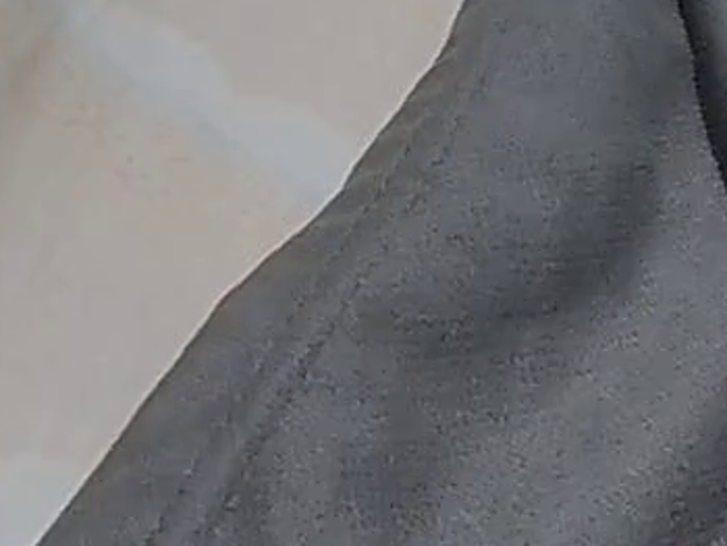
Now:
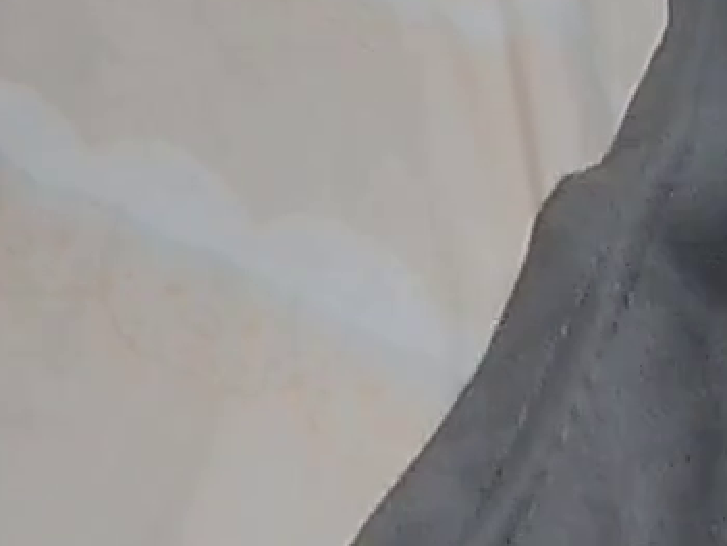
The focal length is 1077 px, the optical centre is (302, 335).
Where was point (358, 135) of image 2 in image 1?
out of view
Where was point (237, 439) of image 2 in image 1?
out of view
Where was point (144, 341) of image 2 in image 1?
out of view
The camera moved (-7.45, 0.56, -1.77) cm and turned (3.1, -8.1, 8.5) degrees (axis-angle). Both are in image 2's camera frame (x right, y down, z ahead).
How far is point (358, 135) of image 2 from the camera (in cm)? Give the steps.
Match in image 1: out of view, so can't triangulate
Depth ≈ 16.7 cm
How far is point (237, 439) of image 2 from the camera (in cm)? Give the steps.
Match in image 1: out of view, so can't triangulate
Depth ≈ 13.1 cm
